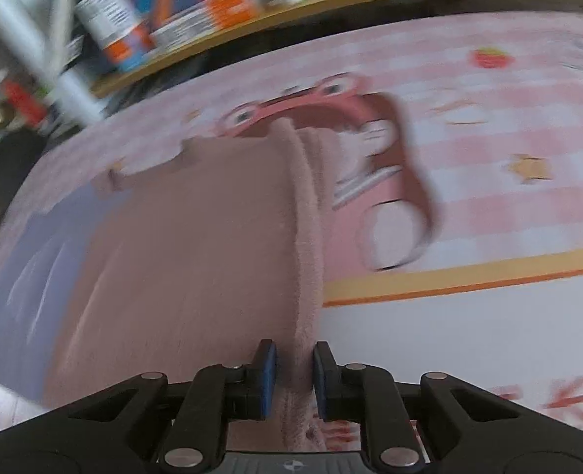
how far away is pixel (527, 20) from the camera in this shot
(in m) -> 0.278 m
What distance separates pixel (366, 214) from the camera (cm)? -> 21.2 cm
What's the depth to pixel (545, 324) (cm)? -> 13.6 cm
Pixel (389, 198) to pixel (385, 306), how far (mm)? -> 69 mm
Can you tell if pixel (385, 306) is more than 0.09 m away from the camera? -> Yep
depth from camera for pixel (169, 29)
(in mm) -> 421 mm
